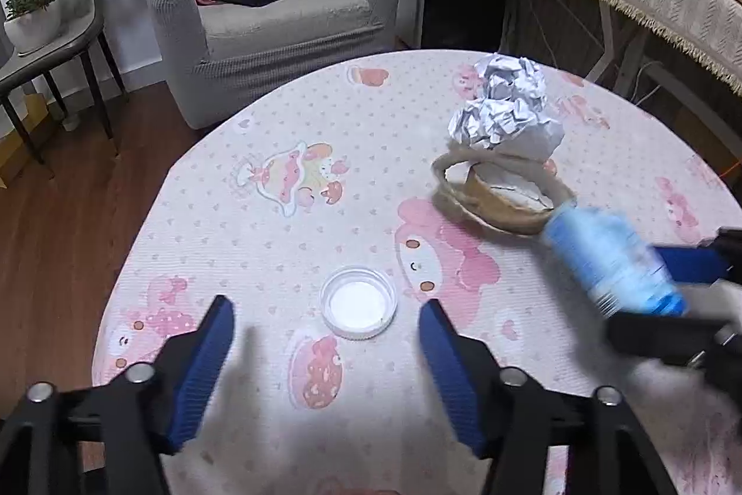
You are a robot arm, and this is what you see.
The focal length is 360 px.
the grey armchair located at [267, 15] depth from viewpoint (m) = 0.842
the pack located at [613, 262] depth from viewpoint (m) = 0.100
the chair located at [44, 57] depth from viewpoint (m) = 0.766
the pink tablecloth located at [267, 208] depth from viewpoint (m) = 0.184
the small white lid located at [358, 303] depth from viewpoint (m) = 0.147
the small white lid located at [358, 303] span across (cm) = 3.2
